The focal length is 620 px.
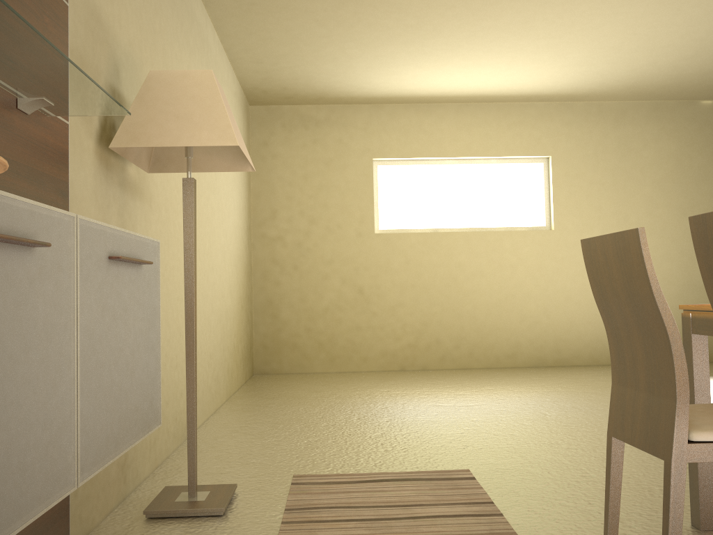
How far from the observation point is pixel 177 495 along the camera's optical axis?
8.45 ft

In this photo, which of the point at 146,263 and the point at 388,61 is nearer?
the point at 146,263

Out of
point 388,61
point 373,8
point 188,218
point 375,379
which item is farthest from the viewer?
point 375,379

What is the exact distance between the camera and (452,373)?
21.4 ft

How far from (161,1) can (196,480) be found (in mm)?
2519

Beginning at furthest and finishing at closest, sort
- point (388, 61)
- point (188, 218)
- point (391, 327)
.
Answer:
point (391, 327) > point (388, 61) > point (188, 218)

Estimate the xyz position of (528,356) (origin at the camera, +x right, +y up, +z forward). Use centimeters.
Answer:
(192, -99, 689)

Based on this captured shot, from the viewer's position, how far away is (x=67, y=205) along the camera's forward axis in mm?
2046

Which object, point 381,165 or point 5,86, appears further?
point 381,165

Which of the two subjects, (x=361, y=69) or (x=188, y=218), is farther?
(x=361, y=69)

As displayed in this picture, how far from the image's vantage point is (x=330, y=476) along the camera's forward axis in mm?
2901

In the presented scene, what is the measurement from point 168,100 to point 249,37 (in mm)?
2918

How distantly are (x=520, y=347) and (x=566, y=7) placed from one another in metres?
3.62

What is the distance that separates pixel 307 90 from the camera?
21.2 feet

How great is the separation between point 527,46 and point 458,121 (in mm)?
1636

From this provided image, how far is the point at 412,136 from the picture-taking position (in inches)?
274

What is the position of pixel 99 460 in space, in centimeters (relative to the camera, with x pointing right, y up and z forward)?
(-58, -43, 138)

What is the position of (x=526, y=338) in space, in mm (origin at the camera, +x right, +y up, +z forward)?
(1894, -789, 6896)

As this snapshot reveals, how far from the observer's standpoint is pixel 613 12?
15.7 ft

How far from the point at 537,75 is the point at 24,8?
17.4 ft

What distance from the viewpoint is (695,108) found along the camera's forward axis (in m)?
7.08

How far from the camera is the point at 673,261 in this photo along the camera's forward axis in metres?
6.99

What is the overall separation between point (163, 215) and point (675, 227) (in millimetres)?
5932
